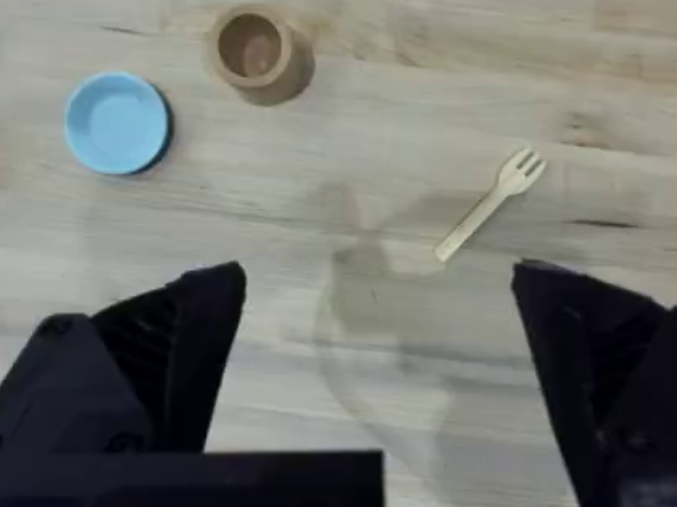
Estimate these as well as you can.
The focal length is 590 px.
the blue plate at [116, 121] distance from point [485, 76]: 28.9 centimeters.
sensor-to-container at [252, 52] distance: 43.4 centimeters.
viewer distance to point [186, 256]: 47.1 centimeters.
depth to the fork at [490, 205]: 45.0 centimeters.
